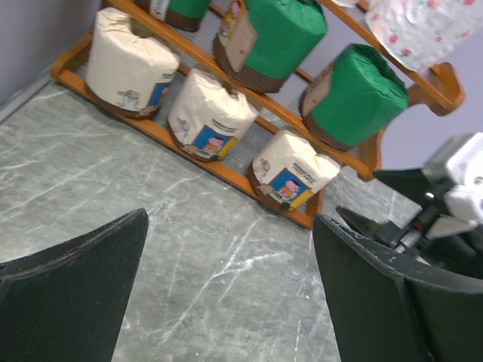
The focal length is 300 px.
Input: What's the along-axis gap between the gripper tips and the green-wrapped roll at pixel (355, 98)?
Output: 23.7 cm from the fingertips.
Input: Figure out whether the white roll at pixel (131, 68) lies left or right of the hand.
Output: My answer: left.
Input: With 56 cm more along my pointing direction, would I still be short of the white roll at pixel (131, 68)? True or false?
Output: False.
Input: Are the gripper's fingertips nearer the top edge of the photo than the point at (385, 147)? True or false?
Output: False.
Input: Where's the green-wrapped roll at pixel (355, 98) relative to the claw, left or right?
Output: Right for the green-wrapped roll at pixel (355, 98).
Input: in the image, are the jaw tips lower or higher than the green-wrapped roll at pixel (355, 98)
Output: The jaw tips are lower in the image.
